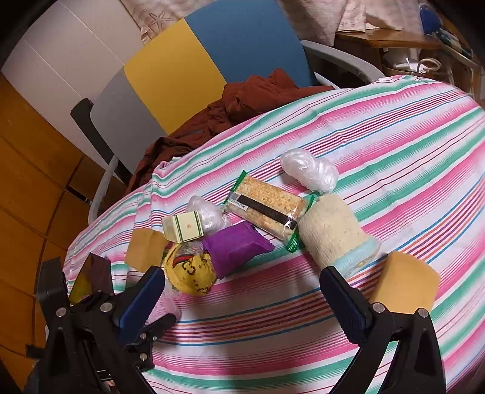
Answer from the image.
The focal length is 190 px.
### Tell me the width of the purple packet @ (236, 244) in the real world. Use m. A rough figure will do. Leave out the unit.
0.06

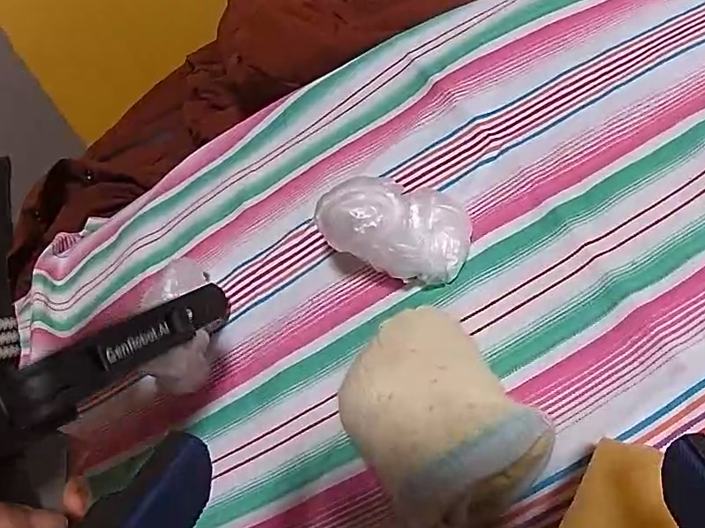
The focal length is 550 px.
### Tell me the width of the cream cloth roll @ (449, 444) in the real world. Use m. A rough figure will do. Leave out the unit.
0.05

